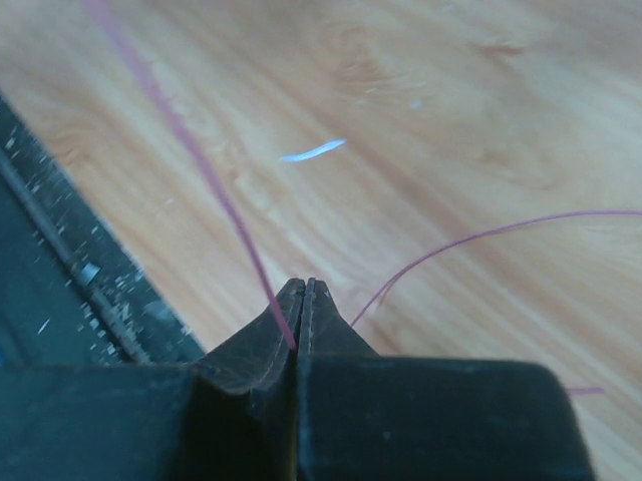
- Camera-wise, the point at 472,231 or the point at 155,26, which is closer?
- The closer one is the point at 472,231.
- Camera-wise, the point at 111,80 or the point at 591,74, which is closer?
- The closer one is the point at 591,74.
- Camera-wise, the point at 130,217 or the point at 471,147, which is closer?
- The closer one is the point at 471,147.
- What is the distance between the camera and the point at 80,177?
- 27cm, roughly.
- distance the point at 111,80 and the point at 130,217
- Around 10cm, point to point.
